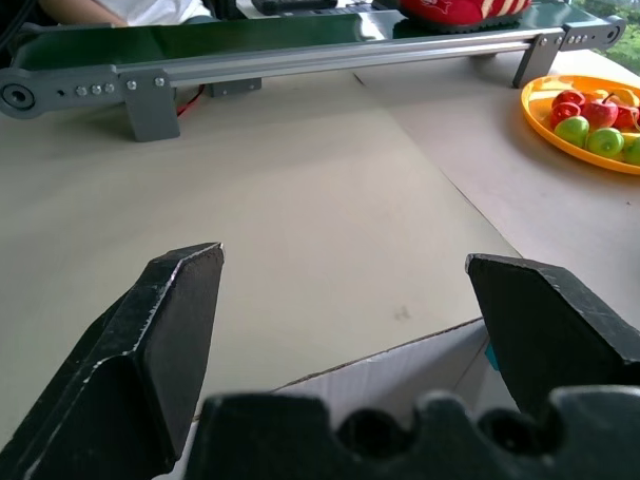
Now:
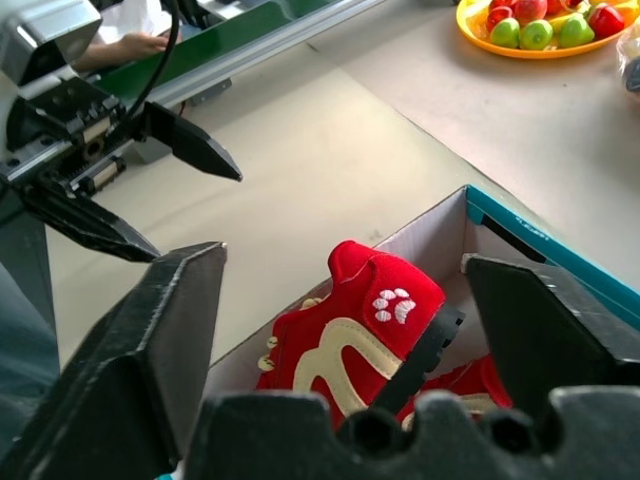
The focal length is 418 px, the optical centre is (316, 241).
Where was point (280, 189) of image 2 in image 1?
[295, 221]
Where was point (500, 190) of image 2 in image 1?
hidden
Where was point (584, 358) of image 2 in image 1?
on the gripper
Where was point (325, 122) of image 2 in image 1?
[361, 162]
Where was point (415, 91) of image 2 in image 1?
[467, 159]
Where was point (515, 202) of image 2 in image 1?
hidden
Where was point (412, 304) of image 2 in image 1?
hidden
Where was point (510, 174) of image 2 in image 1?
hidden
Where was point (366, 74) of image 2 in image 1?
[414, 125]
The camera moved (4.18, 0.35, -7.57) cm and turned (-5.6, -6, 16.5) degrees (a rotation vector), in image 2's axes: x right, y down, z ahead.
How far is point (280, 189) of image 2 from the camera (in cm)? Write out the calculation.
Same point in image 1: (295, 221)
Lens distortion: small
With the camera's turn undone = (295, 221) rotated by (5.6, 6, -16.5) degrees = (327, 181)
Disparity in x = 327 - 280 = 47 px
Pixels from centre = 327 - 316 = 11 px
Depth = (focal length × move right - pixels from centre × move ahead) / disparity = (418 × 4.18 - 11 × (-7.57)) / 47 = (1747.24 - (-83.27)) / 47 = 1830.51 / 47 = 38.9 cm
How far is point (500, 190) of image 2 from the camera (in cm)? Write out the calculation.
Same point in image 1: hidden, so can't triangulate
Depth ≈ 32.8 cm
